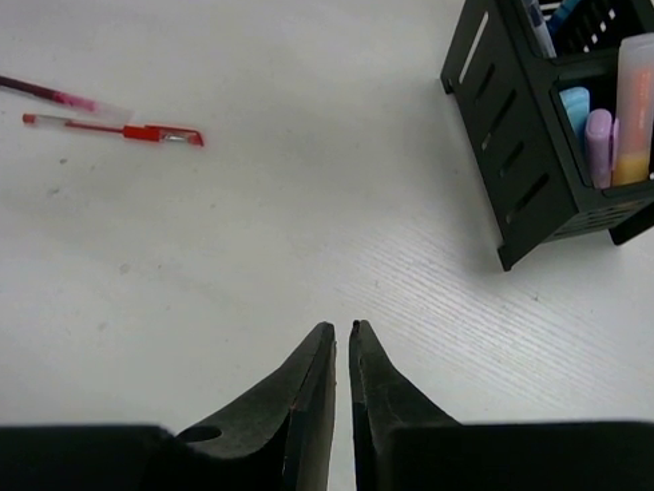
What's the as-the-crow-flies distance from the surface at (x=347, y=139) to the surface at (x=471, y=110)? Use cm. Reply in plain English.
Answer: Between the surface at (x=347, y=139) and the surface at (x=471, y=110), the distance is 10.6 cm.
How far away from the viewer does the surface at (x=228, y=237) sit? Use cm. Reply in plain English.
Answer: Along the camera's viewing axis, the surface at (x=228, y=237) is 42.6 cm out.
Is the camera more than 60 cm away from the surface at (x=347, y=139)?
Answer: No.
